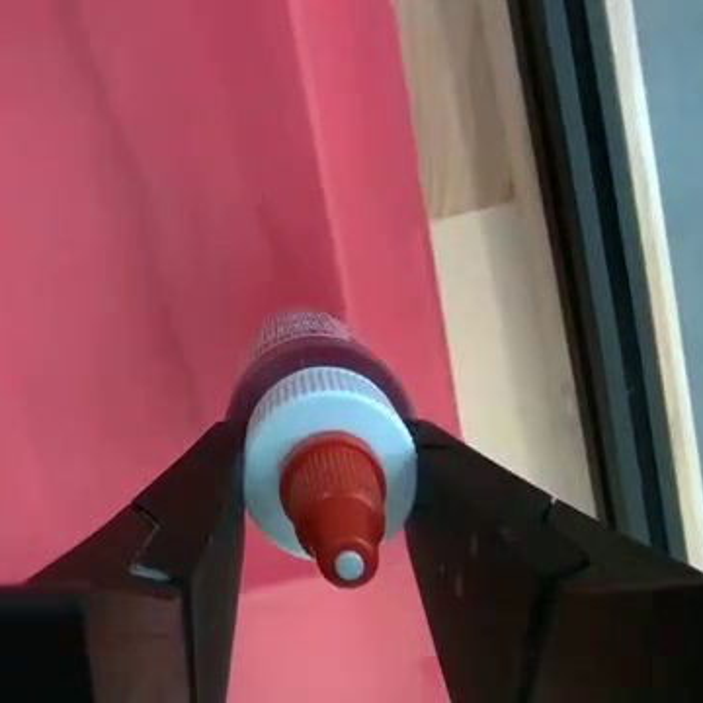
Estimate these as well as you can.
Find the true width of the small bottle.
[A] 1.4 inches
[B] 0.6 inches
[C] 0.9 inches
[A] 1.4 inches
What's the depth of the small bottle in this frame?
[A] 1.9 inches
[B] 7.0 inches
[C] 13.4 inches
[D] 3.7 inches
[D] 3.7 inches
